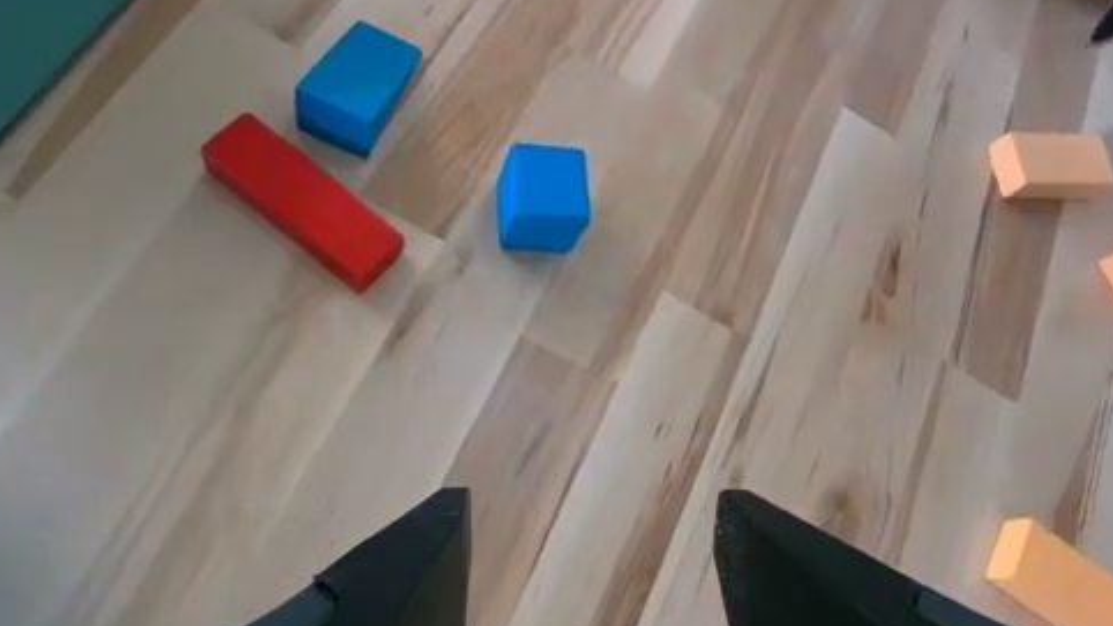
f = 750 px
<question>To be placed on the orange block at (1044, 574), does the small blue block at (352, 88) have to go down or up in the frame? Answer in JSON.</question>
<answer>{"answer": "down"}</answer>
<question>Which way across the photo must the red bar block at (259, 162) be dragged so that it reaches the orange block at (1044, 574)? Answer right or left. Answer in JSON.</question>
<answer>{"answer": "right"}</answer>
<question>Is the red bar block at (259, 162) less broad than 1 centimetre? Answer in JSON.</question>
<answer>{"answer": false}</answer>
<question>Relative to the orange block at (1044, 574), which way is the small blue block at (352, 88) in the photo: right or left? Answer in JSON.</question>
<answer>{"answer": "left"}</answer>
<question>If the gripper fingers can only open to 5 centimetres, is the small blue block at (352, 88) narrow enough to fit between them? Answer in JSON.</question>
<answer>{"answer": true}</answer>
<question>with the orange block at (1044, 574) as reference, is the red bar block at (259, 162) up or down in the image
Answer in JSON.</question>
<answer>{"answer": "up"}</answer>
